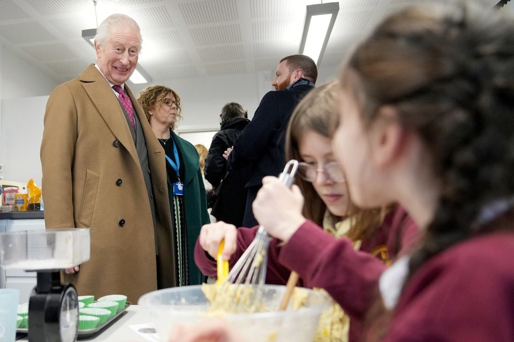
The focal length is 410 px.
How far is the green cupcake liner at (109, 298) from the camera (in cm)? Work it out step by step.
Endpoints: (99, 298), (124, 308)
True size ≈ 6.2 cm
Size in the image = √((124 - 99)² + (308 - 298)²) = 27 px
Distance from the camera = focal length × true size / size in the image = 410 × 6.2 / 27 = 94.1 cm
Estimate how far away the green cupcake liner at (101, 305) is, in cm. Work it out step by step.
Endpoints: (88, 304), (116, 313)
True size ≈ 6.3 cm
Size in the image = √((116 - 88)² + (313 - 304)²) = 29 px
Distance from the camera = focal length × true size / size in the image = 410 × 6.3 / 29 = 89.1 cm
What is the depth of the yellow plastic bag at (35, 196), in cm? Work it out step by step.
Endpoints: (33, 179), (35, 210)
True size ≈ 20.9 cm
Size in the image = √((35 - 33)² + (210 - 179)²) = 31 px
Distance from the camera = focal length × true size / size in the image = 410 × 20.9 / 31 = 276.4 cm
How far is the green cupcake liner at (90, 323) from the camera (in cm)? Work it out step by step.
Endpoints: (78, 322), (99, 322)
True size ≈ 3.9 cm
Size in the image = 99 - 78 = 21 px
Distance from the camera = focal length × true size / size in the image = 410 × 3.9 / 21 = 76.1 cm
